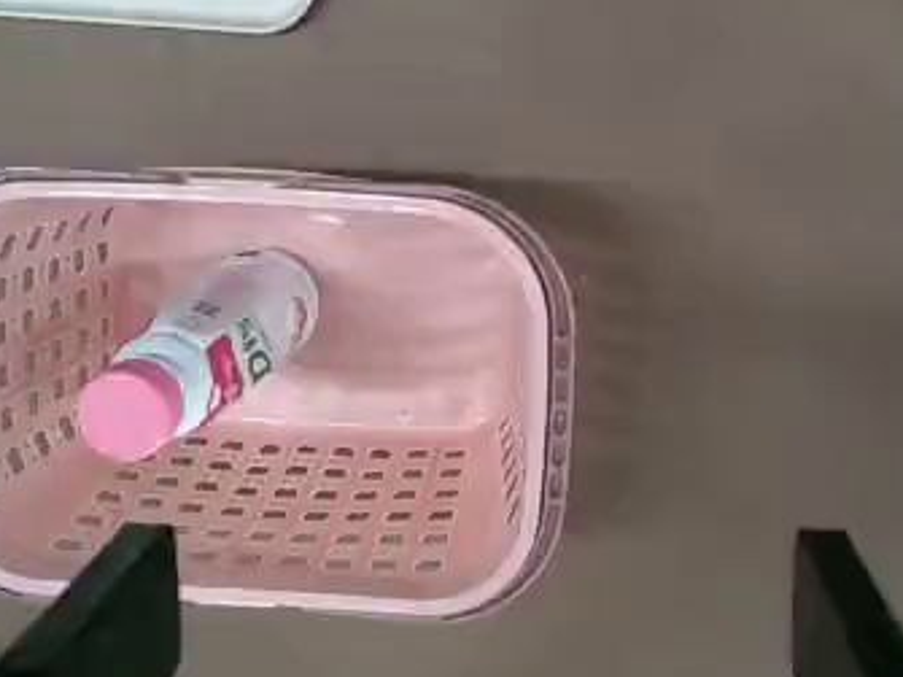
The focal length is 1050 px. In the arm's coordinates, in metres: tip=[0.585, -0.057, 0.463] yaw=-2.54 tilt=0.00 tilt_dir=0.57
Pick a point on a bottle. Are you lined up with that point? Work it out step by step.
Bottle: pixel (195, 354)
Going straight down, the gripper lands at: (551, 189)
Error right in the picture ≈ -0.154 m
Error up in the picture ≈ -0.052 m
Picture right, in the arm's axes = (cos(yaw), sin(yaw)) = (cos(-2.54), sin(-2.54)) = (-0.824, -0.566)
Picture up, in the arm's axes = (-sin(yaw), cos(yaw)) = (0.566, -0.824)
Move = error right × picture right + error up × picture up = -0.154 × (-0.824, -0.566) + (-0.052) × (0.566, -0.824) = (0.097, 0.130) m
New position = tip + move = (0.585, -0.057) + (0.097, 0.130) = (0.682, 0.073) m
Distance to move = √(0.097² + 0.130²) = 0.162 m
Lined up (within 0.02 m)? 0.162 ≥ 0.02, so no
